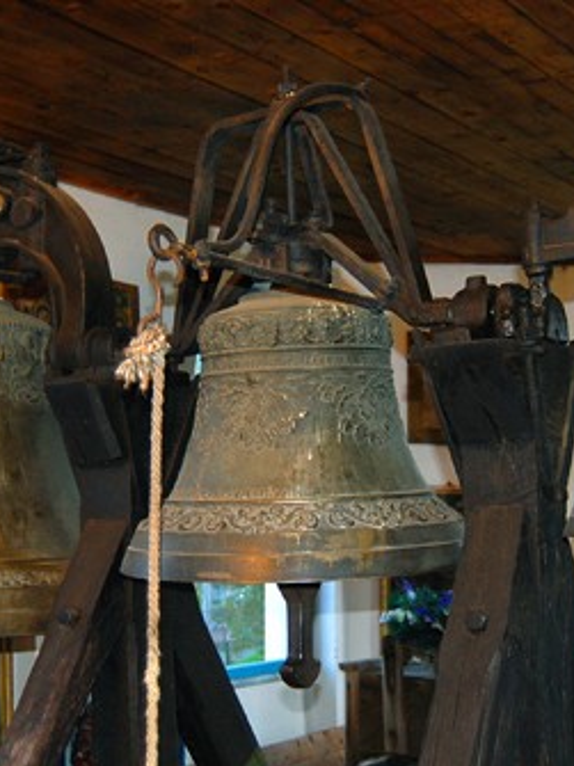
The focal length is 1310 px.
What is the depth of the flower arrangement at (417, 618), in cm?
484.8
